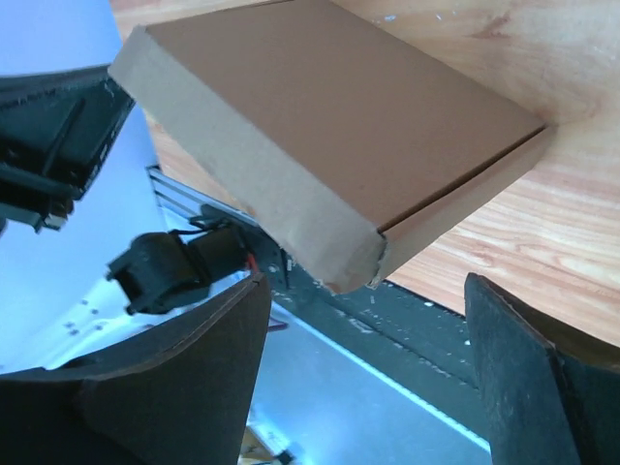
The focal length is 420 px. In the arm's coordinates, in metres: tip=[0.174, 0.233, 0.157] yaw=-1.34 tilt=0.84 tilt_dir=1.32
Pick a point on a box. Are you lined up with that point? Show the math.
Box: pixel (360, 145)
Where the gripper would land if lowered vertically: (372, 267)
Gap right in the image ≈ -0.037 m
Gap up in the image ≈ 0.031 m
Image right, in the arm's axes = (cos(yaw), sin(yaw)) = (cos(-1.34), sin(-1.34)) = (0.229, -0.973)
Image up, in the arm's axes = (-sin(yaw), cos(yaw)) = (0.973, 0.229)
Move = gap right × image right + gap up × image up = -0.037 × (0.229, -0.973) + 0.031 × (0.973, 0.229) = (0.022, 0.043) m
New position = tip + move = (0.174, 0.233) + (0.022, 0.043) = (0.196, 0.276) m
Length of the move = √(0.022² + 0.043²) = 0.048 m
Lined up (within 0.02 m)? 0.048 ≥ 0.02, so no
